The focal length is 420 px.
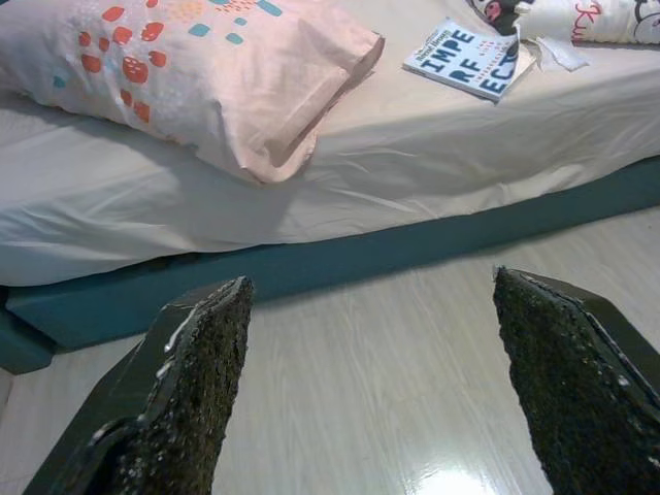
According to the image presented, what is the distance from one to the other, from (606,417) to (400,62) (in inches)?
30.89

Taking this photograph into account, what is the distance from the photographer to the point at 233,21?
1.857ft

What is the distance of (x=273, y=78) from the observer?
0.57 m

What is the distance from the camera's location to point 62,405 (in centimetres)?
81.3

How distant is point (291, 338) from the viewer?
2.871 ft

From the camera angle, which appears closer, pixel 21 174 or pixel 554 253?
pixel 21 174

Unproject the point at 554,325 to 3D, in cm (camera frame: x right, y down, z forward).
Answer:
(4.2, 1.5, 7.9)

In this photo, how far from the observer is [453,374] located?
2.638 feet

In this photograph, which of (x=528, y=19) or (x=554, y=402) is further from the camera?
(x=528, y=19)

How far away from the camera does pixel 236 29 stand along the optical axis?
1.839 feet

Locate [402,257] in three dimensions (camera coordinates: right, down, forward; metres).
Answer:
(0.158, 0.024, 0.924)

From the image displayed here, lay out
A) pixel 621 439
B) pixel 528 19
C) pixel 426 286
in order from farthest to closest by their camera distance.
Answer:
pixel 426 286
pixel 528 19
pixel 621 439

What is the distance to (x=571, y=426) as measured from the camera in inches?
2.84

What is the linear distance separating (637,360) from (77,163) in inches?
29.19

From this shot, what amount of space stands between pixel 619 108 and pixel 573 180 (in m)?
0.15

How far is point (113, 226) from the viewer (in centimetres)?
65.1

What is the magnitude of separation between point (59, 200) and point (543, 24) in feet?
2.85

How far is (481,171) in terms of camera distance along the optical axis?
2.507ft

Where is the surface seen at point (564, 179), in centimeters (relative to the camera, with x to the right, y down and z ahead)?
(46.3, -13.1, 82.7)

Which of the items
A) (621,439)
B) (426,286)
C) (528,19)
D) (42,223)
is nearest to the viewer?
(621,439)

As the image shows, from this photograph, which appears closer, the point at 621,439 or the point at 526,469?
the point at 621,439

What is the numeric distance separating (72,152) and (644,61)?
965 millimetres

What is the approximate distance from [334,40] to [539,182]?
1.569 ft
